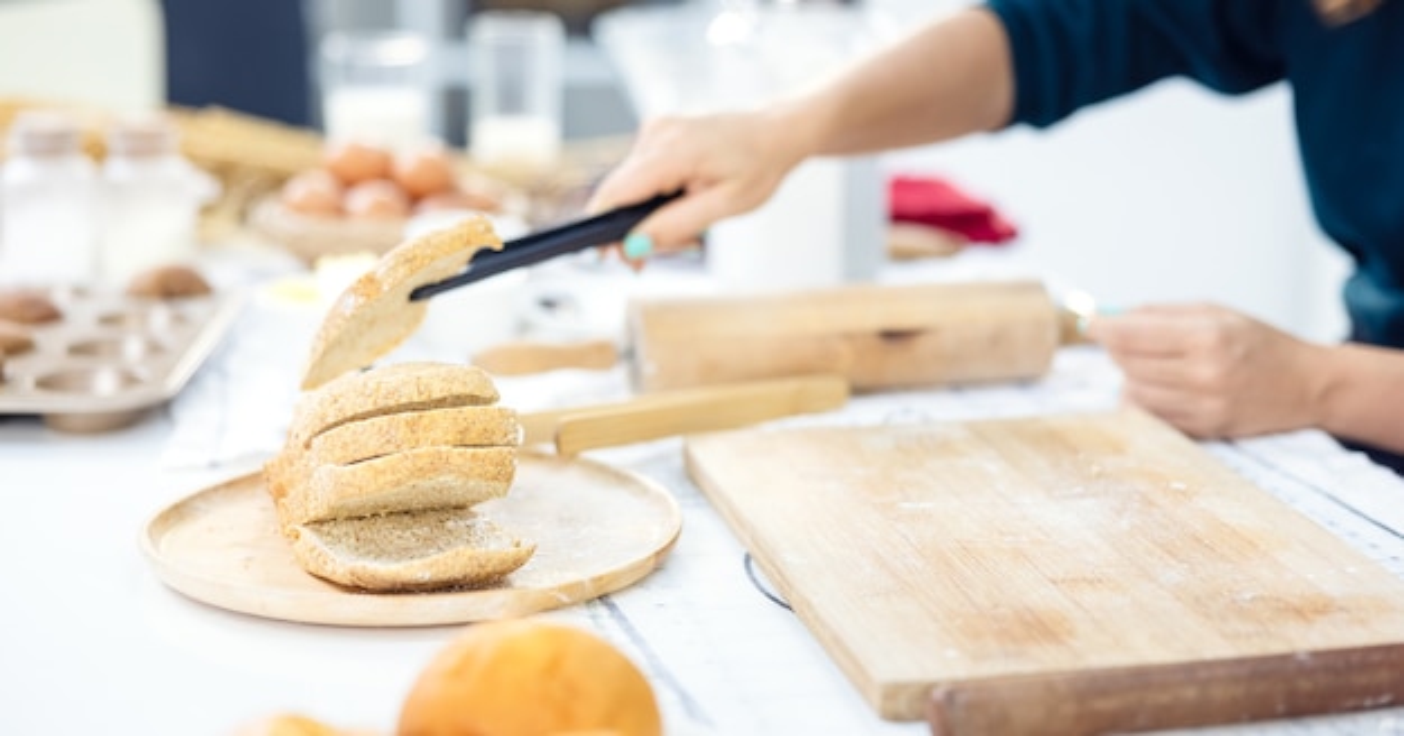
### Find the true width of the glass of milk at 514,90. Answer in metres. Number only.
0.08

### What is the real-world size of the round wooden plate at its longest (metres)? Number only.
0.25

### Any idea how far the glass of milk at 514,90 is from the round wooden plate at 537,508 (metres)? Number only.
1.02

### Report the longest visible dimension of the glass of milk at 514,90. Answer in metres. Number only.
0.14

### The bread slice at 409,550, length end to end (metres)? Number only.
0.11

